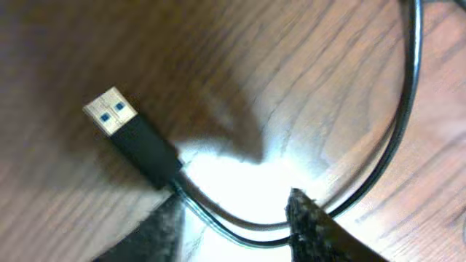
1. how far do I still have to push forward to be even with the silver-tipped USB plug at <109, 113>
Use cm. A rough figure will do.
Close to 1 cm.
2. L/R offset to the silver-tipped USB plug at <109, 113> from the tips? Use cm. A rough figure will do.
For the silver-tipped USB plug at <109, 113>: 4 cm left.
